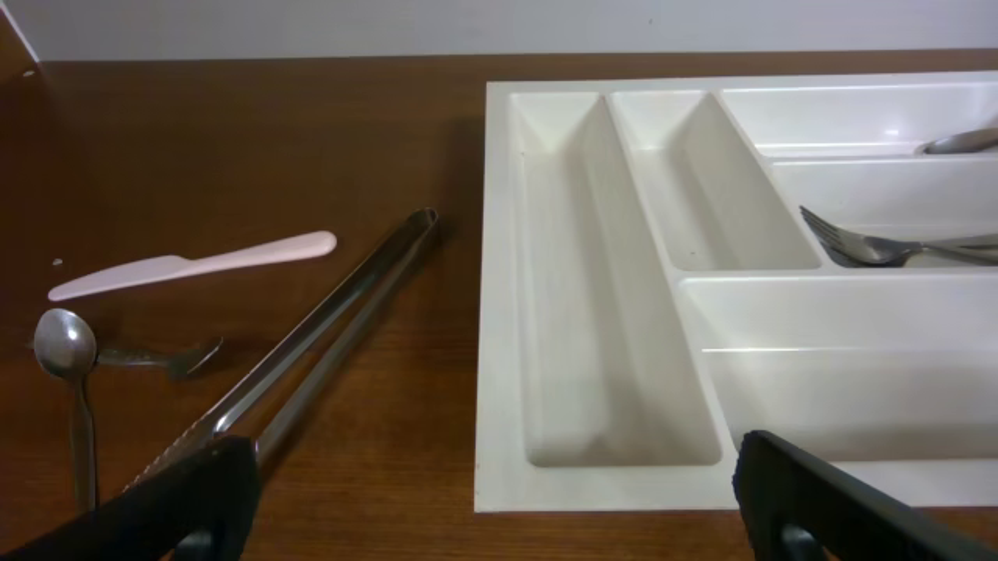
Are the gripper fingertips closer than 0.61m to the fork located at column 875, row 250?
Yep.

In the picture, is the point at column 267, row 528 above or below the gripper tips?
Below.

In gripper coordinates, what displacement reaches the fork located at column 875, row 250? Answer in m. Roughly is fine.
Right: 0.24m, down: 0.05m, forward: 0.23m.

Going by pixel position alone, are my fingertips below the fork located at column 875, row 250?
Yep.

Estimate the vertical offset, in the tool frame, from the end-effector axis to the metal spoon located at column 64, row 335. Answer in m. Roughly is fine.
Down: 0.07m.

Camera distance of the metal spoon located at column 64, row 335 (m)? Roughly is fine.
0.27m.

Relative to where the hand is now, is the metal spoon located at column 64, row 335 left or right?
Left.

